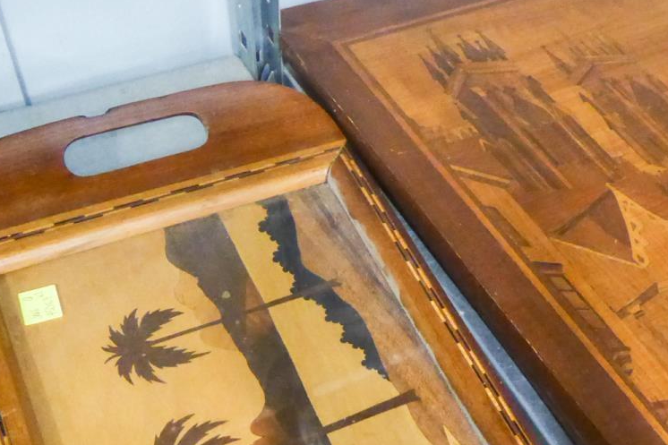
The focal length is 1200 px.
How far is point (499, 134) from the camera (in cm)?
69.4
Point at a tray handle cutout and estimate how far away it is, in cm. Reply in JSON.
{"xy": [133, 144], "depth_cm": 69.6}
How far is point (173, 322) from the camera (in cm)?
59.2
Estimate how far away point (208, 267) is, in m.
0.615
